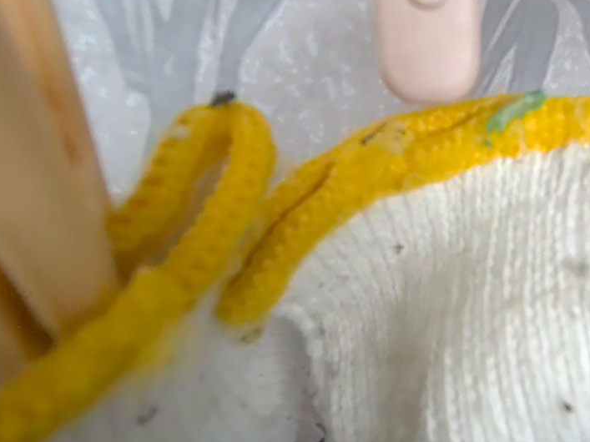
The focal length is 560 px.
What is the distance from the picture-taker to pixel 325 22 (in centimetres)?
30.7

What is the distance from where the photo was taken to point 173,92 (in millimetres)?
314

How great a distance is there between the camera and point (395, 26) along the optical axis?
73 millimetres

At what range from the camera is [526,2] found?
320 mm

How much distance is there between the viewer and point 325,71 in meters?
0.323

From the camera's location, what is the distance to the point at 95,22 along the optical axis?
0.944ft
